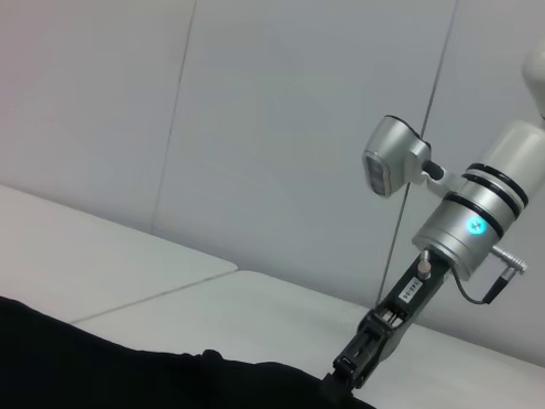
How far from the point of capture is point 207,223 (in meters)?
0.952

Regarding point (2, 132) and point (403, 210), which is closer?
point (403, 210)

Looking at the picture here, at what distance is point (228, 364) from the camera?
0.569 meters

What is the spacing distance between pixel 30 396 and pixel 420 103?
566 mm

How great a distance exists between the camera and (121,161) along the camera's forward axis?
993mm

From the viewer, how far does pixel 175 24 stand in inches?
36.99

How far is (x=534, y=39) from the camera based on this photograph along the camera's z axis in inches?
30.48

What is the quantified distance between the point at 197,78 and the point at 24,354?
0.517 m

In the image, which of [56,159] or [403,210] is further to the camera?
[56,159]

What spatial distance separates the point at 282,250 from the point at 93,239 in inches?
9.99

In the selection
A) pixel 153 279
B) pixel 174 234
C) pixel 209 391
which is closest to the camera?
pixel 209 391

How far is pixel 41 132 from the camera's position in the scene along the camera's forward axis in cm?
104.0

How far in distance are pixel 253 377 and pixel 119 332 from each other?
0.466 ft

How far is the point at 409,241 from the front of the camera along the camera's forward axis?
2.782 ft

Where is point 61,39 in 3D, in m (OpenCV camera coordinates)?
(-0.316, -0.248, 1.009)

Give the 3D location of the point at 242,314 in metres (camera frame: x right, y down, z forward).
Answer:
(-0.033, 0.121, 0.734)

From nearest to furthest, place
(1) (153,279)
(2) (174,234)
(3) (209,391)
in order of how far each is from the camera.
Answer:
(3) (209,391) → (1) (153,279) → (2) (174,234)

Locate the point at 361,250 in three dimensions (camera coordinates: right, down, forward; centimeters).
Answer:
(11.6, 6.0, 87.1)

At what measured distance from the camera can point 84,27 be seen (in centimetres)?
99.3

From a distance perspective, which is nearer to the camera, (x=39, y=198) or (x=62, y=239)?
(x=62, y=239)

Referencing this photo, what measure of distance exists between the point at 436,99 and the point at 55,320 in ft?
1.660

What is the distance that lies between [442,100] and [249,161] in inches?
10.44

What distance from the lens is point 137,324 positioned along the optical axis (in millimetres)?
641
